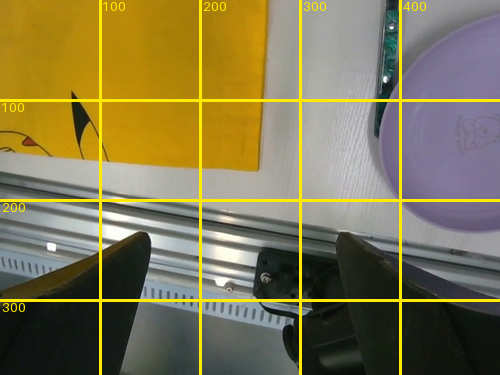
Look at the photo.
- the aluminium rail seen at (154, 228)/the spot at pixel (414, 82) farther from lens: the aluminium rail seen at (154, 228)
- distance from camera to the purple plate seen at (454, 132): 30.4 cm
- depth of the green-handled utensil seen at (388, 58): 28.9 cm
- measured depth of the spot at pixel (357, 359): 23.7 cm
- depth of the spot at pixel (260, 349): 43.3 cm
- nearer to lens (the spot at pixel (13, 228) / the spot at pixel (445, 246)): the spot at pixel (445, 246)
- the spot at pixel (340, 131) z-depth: 32.4 cm
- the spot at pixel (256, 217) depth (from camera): 37.1 cm
